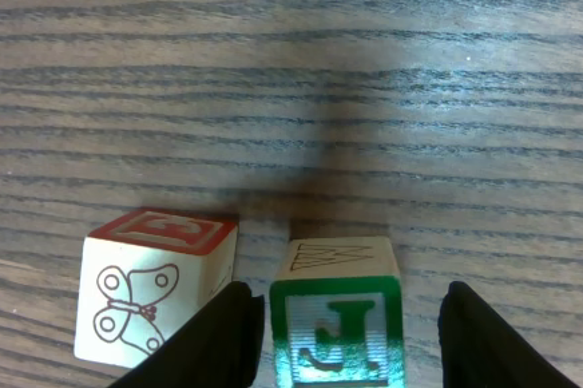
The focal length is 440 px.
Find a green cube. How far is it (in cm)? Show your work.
Location: (337, 320)
Edges: (272, 320), (402, 313)
Apparent size = √((402 - 272)² + (320 - 313)²) = 130 px
True size ≈ 2.9 cm
Distance = focal length · true size / apparent size = 440 · 2.9 / 130 = 9.8 cm
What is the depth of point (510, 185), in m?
0.124
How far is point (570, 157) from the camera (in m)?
0.122
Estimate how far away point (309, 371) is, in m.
0.099
